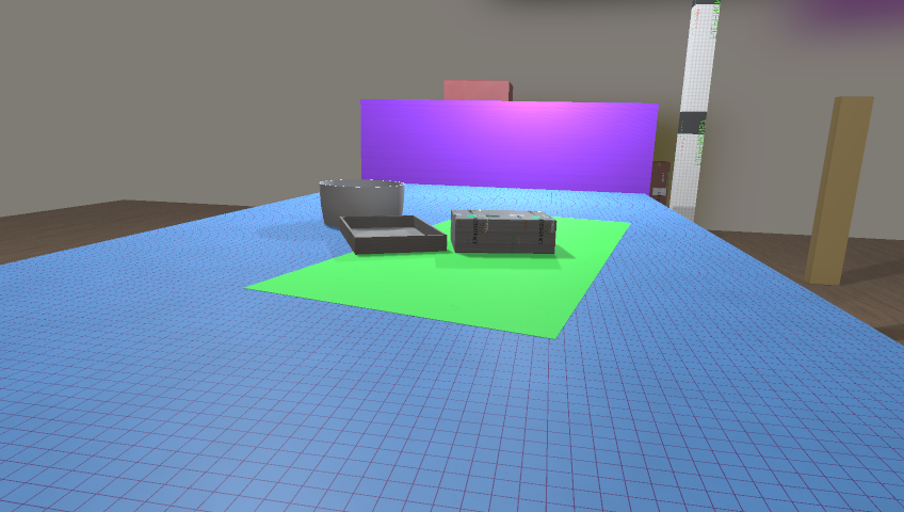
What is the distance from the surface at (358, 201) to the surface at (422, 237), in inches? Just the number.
7

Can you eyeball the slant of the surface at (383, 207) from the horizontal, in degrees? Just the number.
85

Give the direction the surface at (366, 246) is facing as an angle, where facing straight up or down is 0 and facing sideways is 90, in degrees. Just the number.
90

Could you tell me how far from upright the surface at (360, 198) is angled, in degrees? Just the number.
3

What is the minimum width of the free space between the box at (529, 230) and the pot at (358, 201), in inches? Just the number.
5

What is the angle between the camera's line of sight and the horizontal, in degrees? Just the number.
12

